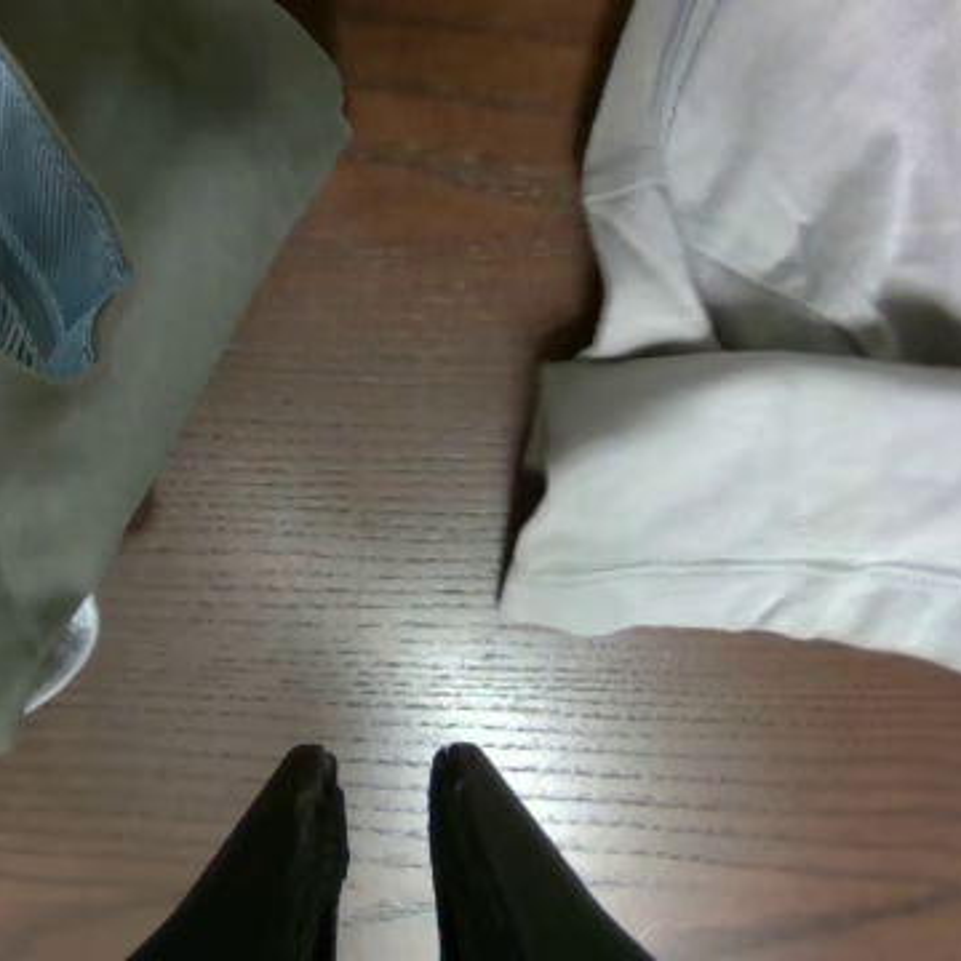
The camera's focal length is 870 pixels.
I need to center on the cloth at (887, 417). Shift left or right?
My answer: right.

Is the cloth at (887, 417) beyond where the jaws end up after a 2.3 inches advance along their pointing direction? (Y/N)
Y

